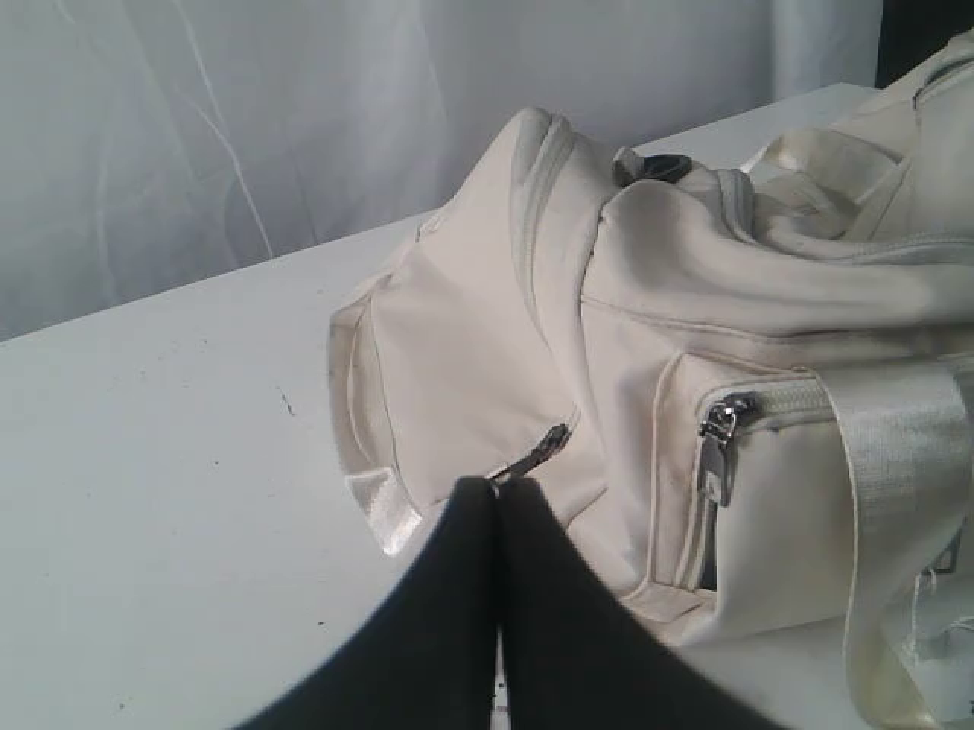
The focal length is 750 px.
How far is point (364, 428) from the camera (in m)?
0.39
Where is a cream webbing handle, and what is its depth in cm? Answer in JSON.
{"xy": [901, 414], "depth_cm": 19.9}
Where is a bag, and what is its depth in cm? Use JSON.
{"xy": [722, 364], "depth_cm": 21.4}
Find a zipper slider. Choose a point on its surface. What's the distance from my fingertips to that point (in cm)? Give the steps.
Where the fingertips would meet: at (495, 530), depth ≈ 12.0 cm
Zipper slider: at (719, 426), depth ≈ 20.9 cm
Forward = object depth - fingertip depth = 20.9 - 12.0 = 8.9 cm
Right of the fingertips ≈ 6.3 cm
Down from the fingertips ≈ -0.5 cm
Total distance = √(forward² + right² + down²) = √(8.9² + 6.3² + (-0.5)²) = 10.9 cm
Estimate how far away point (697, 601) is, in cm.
24.3
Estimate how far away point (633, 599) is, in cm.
25.3
